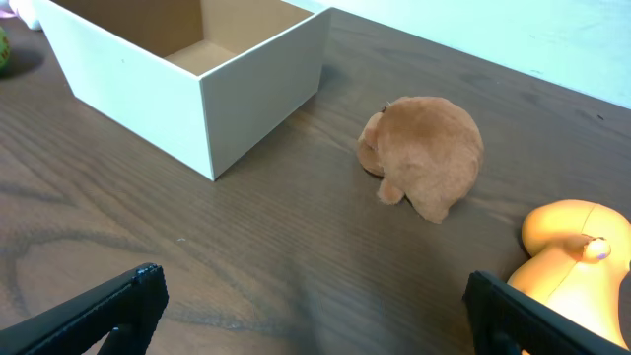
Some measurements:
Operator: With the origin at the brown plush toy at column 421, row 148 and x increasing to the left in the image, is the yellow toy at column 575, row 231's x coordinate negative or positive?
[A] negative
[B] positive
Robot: [A] negative
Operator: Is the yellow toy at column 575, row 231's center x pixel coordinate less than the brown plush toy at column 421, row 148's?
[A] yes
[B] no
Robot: [B] no
